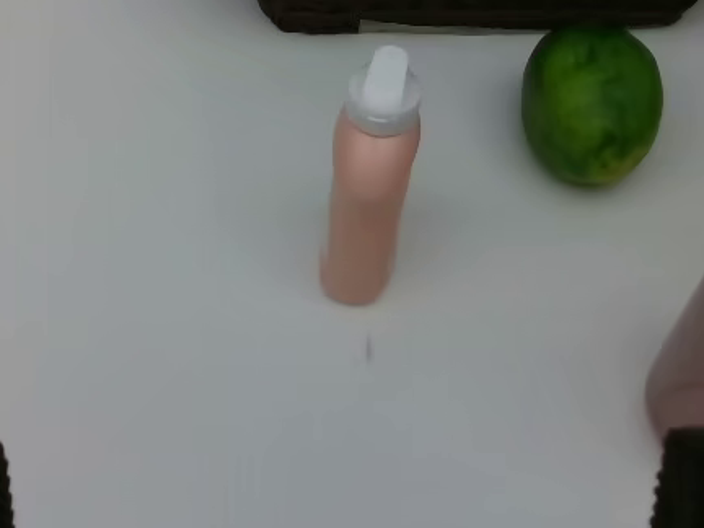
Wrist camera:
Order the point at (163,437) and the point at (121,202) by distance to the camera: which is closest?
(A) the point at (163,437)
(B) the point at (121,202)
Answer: A
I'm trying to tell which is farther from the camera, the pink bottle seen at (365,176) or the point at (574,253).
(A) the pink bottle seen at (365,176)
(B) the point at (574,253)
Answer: B
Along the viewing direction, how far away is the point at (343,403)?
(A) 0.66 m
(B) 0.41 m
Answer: B
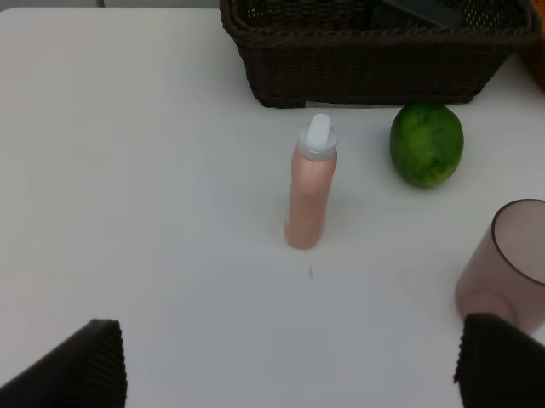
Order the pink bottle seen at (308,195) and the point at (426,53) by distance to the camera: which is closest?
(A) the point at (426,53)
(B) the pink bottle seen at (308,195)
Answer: B
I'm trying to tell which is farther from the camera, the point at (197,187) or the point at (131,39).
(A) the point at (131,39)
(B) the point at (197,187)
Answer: A
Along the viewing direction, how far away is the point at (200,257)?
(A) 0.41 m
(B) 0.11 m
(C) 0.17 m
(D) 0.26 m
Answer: A
